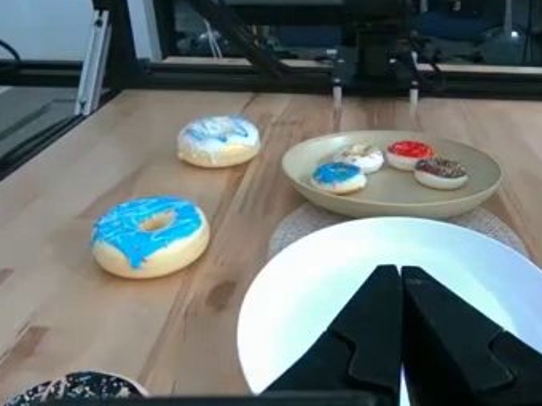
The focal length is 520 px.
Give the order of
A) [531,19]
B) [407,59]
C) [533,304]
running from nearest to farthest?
1. [533,304]
2. [407,59]
3. [531,19]

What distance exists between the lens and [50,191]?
51.5 cm

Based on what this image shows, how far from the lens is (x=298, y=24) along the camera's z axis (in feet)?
3.83

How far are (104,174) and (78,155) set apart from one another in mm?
62

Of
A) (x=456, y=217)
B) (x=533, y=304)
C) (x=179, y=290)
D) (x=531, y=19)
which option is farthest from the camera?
(x=531, y=19)

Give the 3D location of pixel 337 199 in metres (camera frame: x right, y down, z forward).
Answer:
(0.052, -0.002, 0.400)

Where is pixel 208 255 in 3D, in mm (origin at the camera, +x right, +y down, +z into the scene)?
(-45, 40, 408)

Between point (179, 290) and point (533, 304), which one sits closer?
point (533, 304)

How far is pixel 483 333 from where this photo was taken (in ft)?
0.23

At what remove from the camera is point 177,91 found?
77.8cm

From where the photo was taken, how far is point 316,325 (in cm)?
31.4

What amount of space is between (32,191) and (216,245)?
205mm

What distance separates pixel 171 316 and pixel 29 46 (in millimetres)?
3197

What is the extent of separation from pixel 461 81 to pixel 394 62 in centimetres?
10.9

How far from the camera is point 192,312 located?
1.145ft

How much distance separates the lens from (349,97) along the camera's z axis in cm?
72.9

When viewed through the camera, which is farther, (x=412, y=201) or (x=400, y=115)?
(x=400, y=115)

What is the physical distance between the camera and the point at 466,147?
1.600 feet

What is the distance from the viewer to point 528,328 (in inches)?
11.52

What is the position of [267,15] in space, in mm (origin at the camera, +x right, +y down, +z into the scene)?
(-4, -418, 1166)

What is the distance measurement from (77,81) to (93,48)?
9.2 cm

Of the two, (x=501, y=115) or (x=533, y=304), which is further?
(x=501, y=115)

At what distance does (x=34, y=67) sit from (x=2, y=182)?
368 millimetres
